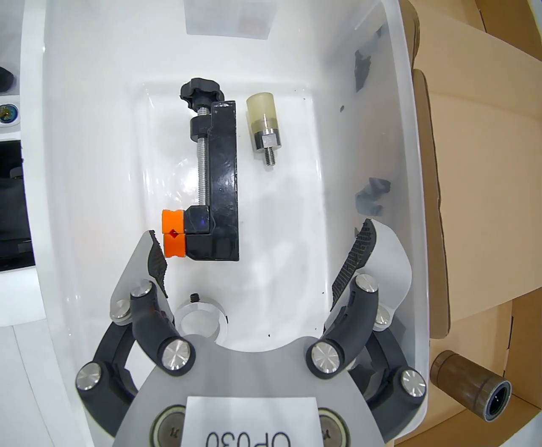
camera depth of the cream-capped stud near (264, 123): 18.3 cm
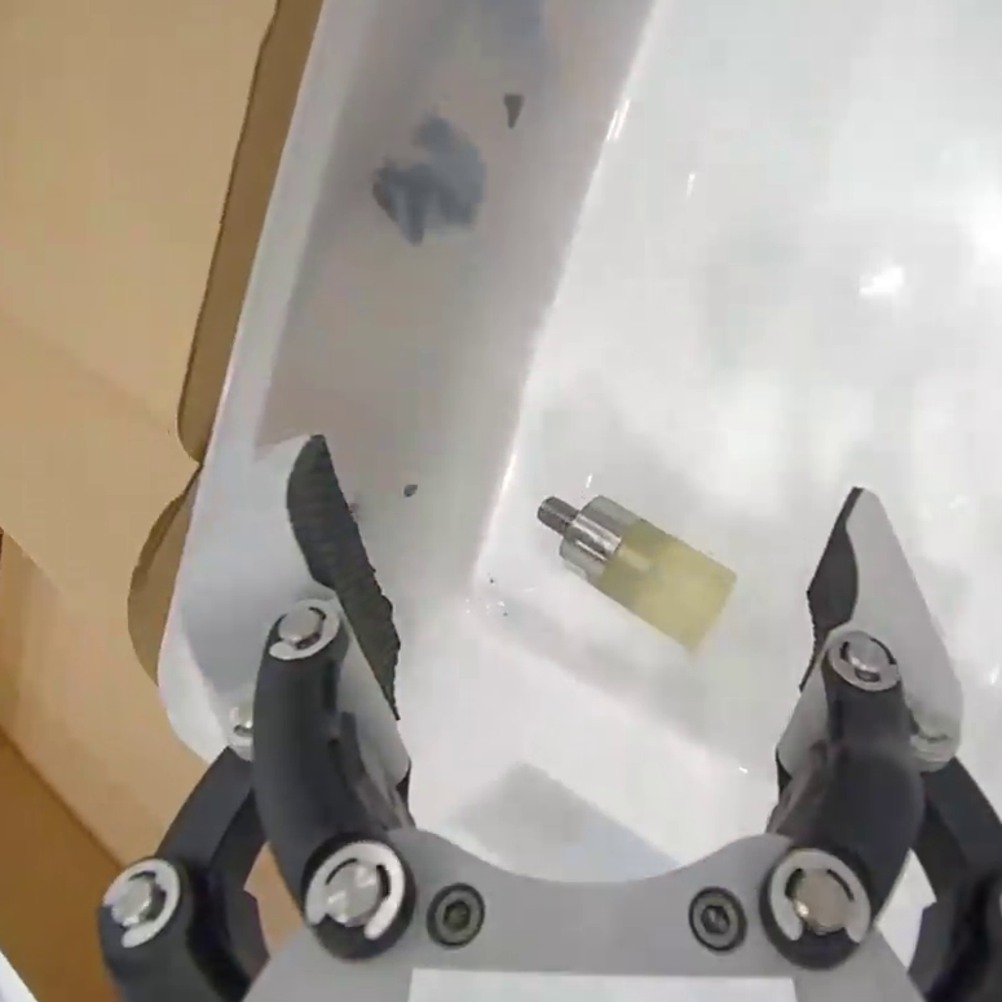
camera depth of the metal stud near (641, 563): 18.3 cm
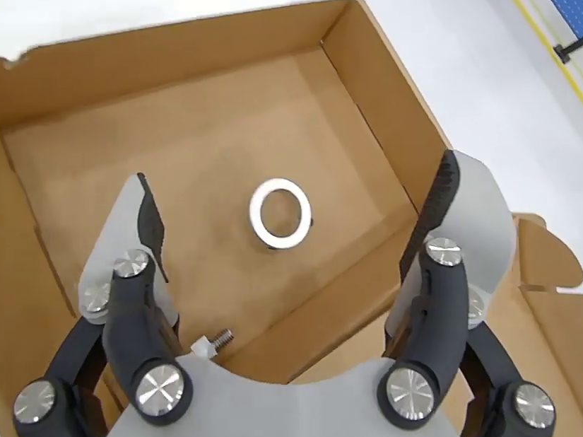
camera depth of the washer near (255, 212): 25.7 cm
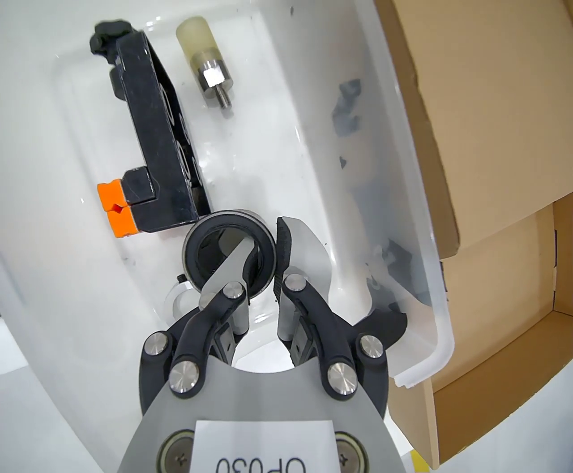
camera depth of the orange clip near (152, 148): 11.4 cm
